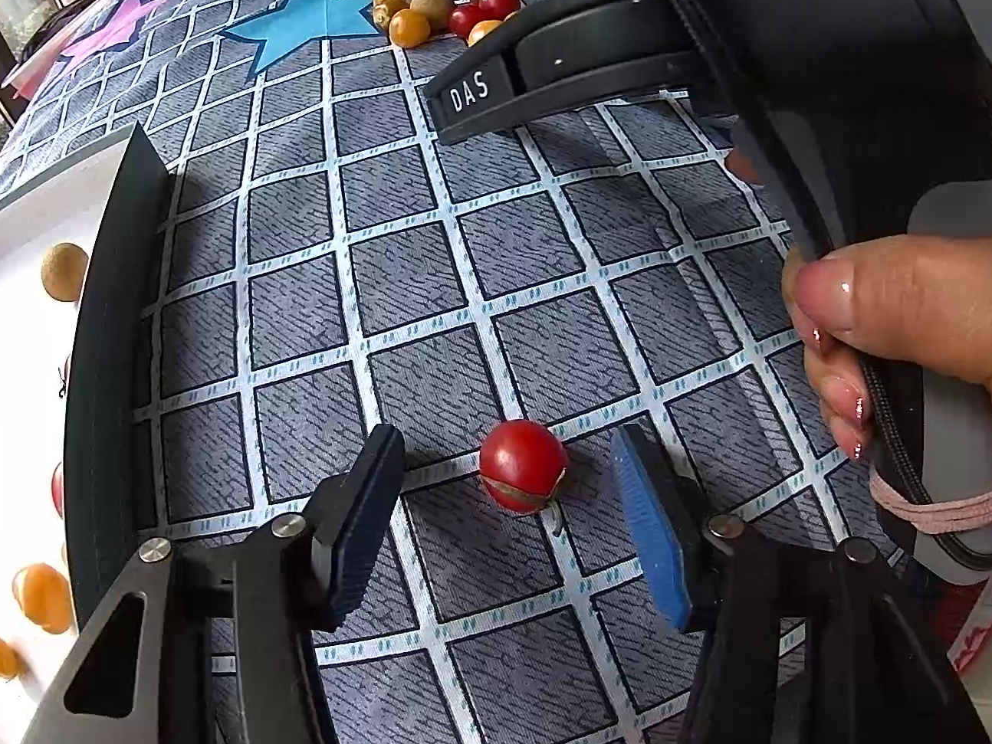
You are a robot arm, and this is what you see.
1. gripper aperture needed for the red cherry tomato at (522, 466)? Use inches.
approx. 0.8 in
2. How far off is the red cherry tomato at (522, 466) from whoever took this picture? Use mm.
approx. 106 mm
